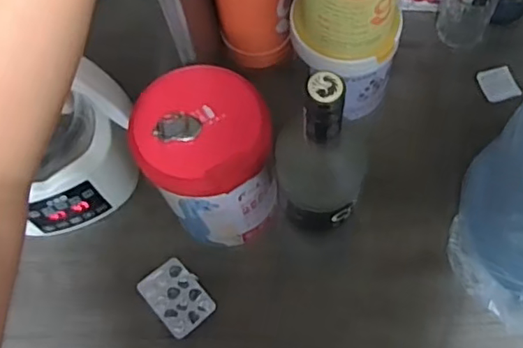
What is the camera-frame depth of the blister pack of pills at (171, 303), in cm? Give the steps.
Opposite edges: (155, 269), (200, 325)
Real span parallel to the image plane ≈ 8.4 cm
Span in pixels = √((200 − 155)² + (325 − 269)²) = 72 px
Focal length ≈ 540 px
Distance from the camera = focal length × real span ÷ span in pixels = 540 × 8.4 ÷ 72 = 63.0 cm
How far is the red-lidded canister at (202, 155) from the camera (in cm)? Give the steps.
Opposite edges: (204, 65), (204, 242)
Real span parallel to the image plane ≈ 19.0 cm
Span in pixels = 242 − 65 = 177 px
Distance from the camera = focal length × real span ÷ span in pixels = 540 × 19.0 ÷ 177 = 58.0 cm
